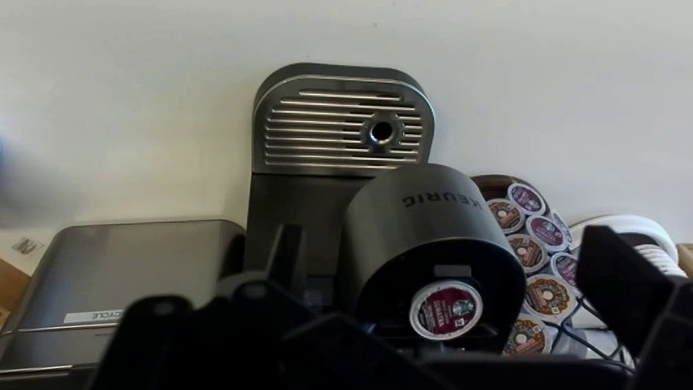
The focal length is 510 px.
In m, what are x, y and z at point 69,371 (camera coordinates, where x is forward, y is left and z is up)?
(0.461, 0.250, -0.160)

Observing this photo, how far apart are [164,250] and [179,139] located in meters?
0.13

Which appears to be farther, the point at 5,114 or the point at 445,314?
the point at 5,114

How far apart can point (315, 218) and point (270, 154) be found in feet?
0.32

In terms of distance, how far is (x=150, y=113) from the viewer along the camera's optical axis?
1.833 feet

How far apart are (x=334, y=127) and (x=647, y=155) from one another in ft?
1.39

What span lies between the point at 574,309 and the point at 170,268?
42.0 centimetres

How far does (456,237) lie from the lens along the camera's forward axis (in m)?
0.32

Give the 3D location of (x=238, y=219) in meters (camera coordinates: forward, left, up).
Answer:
(0.654, 0.139, -0.032)

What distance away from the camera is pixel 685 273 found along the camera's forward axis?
2.510 ft

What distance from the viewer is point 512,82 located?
58.3 cm

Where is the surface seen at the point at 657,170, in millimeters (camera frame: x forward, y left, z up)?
(681, -414, 33)

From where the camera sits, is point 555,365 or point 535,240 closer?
point 555,365

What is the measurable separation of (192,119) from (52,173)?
17.8 centimetres

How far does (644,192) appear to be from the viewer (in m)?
0.70

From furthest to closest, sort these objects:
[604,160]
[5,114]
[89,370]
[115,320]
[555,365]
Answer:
[604,160] > [5,114] > [115,320] > [89,370] > [555,365]

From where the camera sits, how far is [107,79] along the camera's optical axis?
53.3 centimetres

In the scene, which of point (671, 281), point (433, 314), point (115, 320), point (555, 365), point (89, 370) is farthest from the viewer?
point (115, 320)

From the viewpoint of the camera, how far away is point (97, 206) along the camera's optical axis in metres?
0.62

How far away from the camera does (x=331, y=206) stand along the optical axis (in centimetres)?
54.0

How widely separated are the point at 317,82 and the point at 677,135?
1.547ft

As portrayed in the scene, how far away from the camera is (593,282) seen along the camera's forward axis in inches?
5.97

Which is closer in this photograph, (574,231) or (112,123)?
(112,123)
